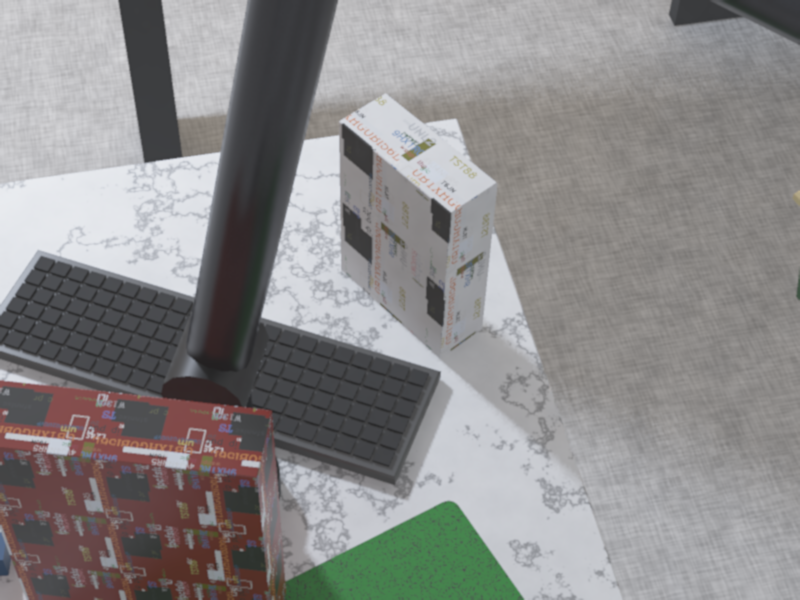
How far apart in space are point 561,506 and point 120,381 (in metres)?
0.43

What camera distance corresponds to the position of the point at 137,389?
141.6cm

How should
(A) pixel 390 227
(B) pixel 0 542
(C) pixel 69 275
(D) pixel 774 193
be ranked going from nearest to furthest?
(B) pixel 0 542
(A) pixel 390 227
(C) pixel 69 275
(D) pixel 774 193

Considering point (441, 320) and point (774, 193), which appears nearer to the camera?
point (441, 320)

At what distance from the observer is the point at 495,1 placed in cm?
299.4

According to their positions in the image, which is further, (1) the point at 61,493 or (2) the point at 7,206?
(2) the point at 7,206

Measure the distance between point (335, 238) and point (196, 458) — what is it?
53.6cm

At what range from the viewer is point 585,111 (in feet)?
9.20

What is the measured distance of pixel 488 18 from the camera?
296.2 centimetres

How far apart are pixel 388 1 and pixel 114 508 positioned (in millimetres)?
2033

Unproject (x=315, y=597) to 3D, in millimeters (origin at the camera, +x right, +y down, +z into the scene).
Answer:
(-73, 258, 1298)

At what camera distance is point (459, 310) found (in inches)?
56.16

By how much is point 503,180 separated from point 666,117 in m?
0.35

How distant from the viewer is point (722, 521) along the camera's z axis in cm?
225.6

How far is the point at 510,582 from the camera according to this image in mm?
1311

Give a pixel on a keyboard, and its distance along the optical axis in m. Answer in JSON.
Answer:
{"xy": [142, 335], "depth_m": 1.456}

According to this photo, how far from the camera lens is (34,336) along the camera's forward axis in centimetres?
145.2

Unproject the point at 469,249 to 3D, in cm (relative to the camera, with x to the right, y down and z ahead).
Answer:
(6.3, -4.6, 136.4)
